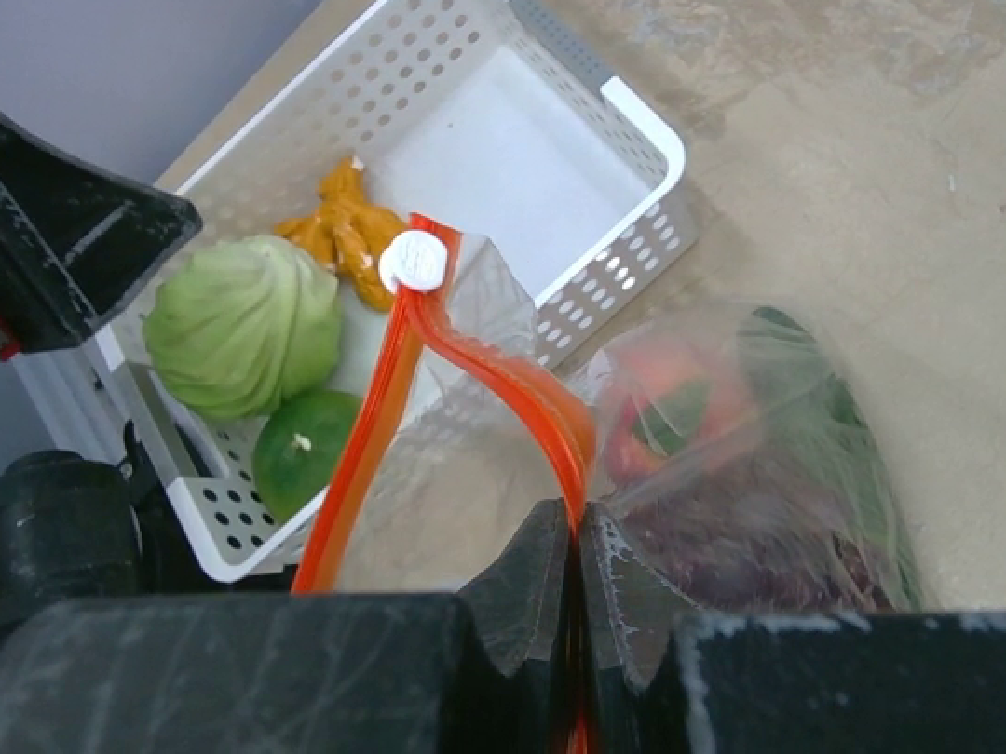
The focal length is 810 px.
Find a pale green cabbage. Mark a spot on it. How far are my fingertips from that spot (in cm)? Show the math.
Where the fingertips would meet: pixel (573, 516), depth ≈ 14.6 cm
Pale green cabbage: pixel (244, 317), depth ≈ 39.6 cm
Ahead = object depth - fingertip depth = 39.6 - 14.6 = 25.0 cm
Right of the fingertips ≈ -16.5 cm
Down from the fingertips ≈ -3.6 cm
Total distance = sqrt(ahead^2 + right^2 + down^2) = sqrt(25.0^2 + (-16.5)^2 + (-3.6)^2) = 30.2 cm
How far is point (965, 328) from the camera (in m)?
0.380
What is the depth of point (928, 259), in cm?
39.4
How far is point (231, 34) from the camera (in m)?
0.581
